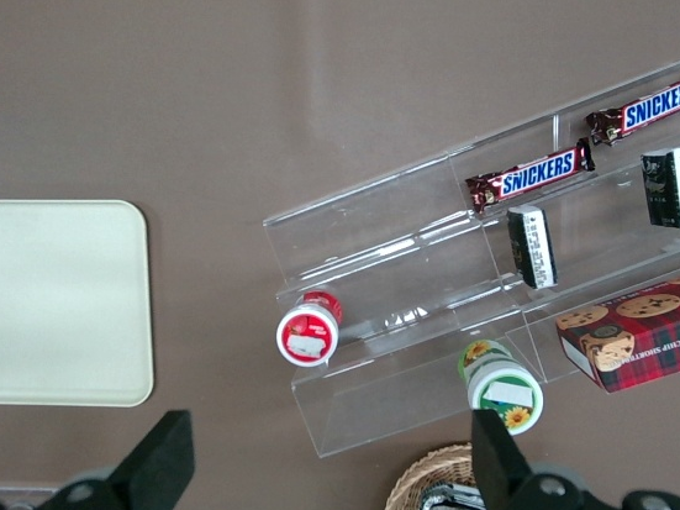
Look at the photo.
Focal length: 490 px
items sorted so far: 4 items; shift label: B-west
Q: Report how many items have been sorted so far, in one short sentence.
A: So far, 4 items have been sorted.
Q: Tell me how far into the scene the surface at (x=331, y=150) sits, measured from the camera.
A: 22.4 inches.
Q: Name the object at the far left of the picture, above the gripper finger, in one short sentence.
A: It is a pale, flat rectangular tray or board with rounded corners.
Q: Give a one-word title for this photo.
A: Snacks
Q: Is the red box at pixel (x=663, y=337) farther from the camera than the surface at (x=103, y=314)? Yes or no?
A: No.
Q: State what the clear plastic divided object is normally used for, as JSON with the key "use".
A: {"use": "holding and organizing or displaying small items"}
